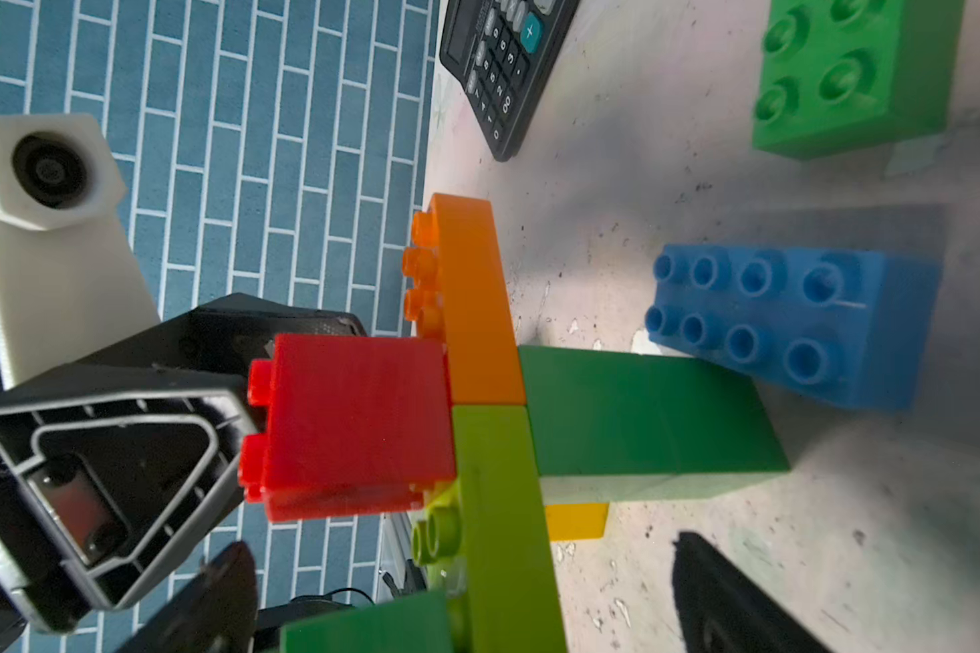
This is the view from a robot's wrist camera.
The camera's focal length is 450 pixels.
**If the orange brick at (456, 301) tows the blue brick at (817, 321) behind it, which way is the pair heading in the image, left or right?**
left

**If the arm is centered on the orange brick at (456, 301) and needs to be centered on the blue brick at (817, 321), does it move right or left in the camera view?**
right

